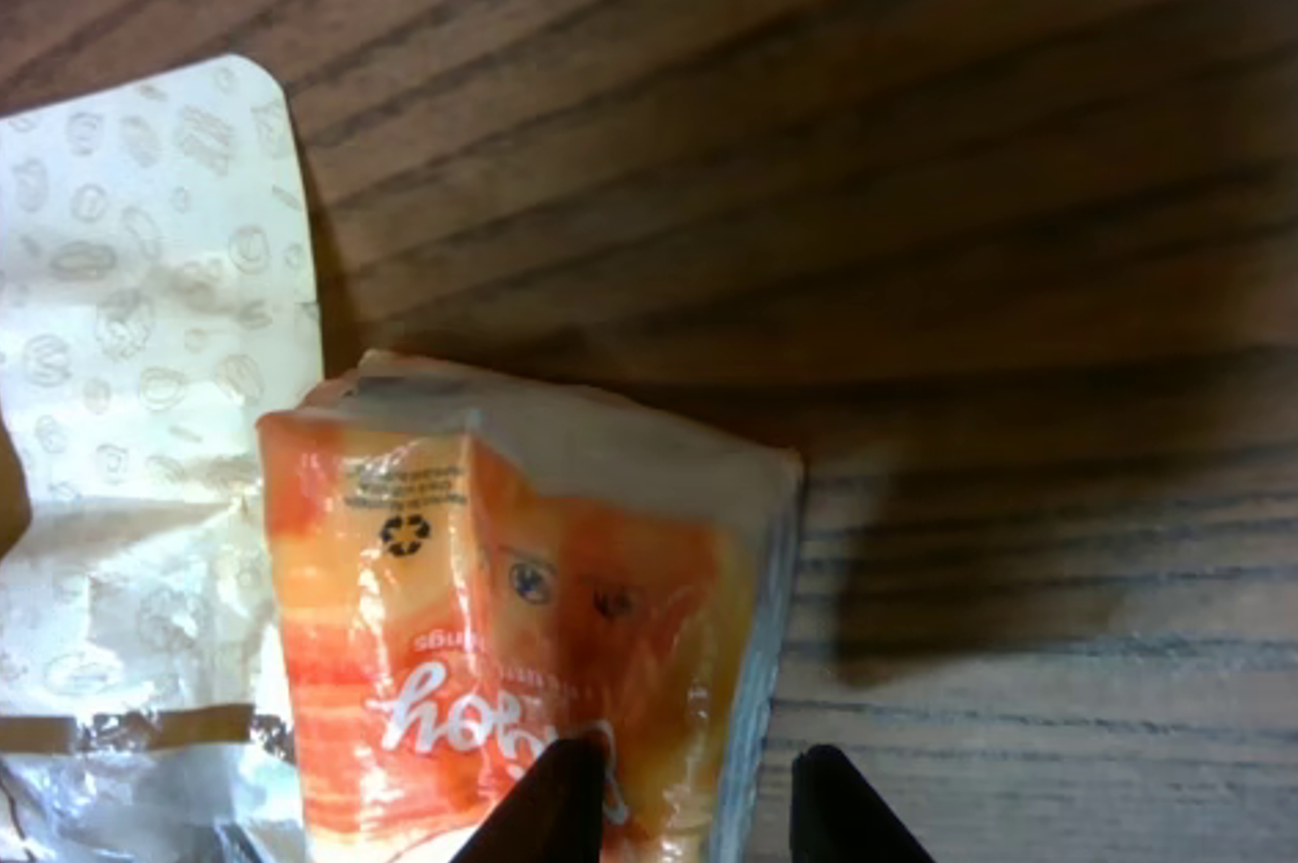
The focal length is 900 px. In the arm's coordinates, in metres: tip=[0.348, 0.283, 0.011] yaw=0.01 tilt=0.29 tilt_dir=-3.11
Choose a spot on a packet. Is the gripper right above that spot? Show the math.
Packet: pixel (532, 537)
Spot straight below the gripper: (702, 788)
Error right in the image ~ -0.016 m
Error up in the image ~ 0.030 m
Image right, in the arm's axes = (cos(yaw), sin(yaw)) = (cos(0.01), sin(0.01)) = (1.000, 0.010)
Image up, in the arm's axes = (-sin(yaw), cos(yaw)) = (-0.010, 1.000)
Move = error right * image right + error up * image up = -0.016 * (1.000, 0.010) + 0.030 * (-0.010, 1.000) = (-0.016, 0.030) m
New position = tip + move = (0.348, 0.283) + (-0.016, 0.030) = (0.332, 0.313) m
Distance to move = sqrt((-0.016)**2 + 0.030**2) = 0.034 m
Lined up (within 0.02 m)? 0.034 >= 0.02, so no
